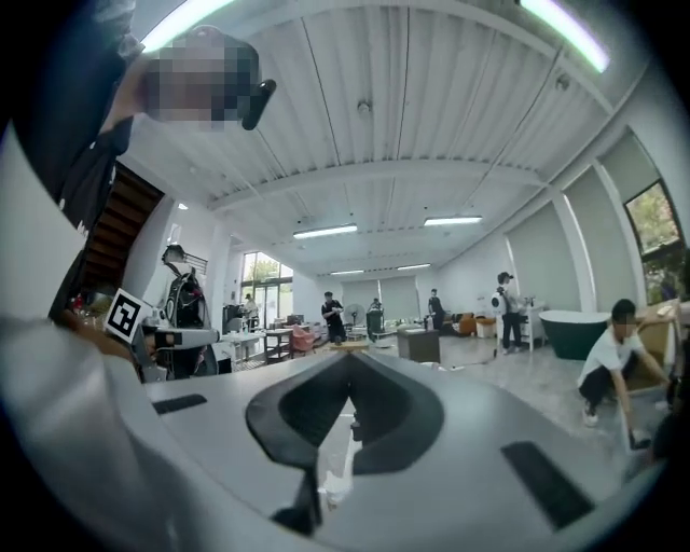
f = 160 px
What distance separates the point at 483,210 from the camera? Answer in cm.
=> 270.5
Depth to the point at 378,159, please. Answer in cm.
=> 175.8
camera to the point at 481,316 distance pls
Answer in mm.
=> 3630
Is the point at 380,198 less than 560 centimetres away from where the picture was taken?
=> Yes.
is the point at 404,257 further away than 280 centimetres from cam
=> Yes.
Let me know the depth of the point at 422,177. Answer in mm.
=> 2028
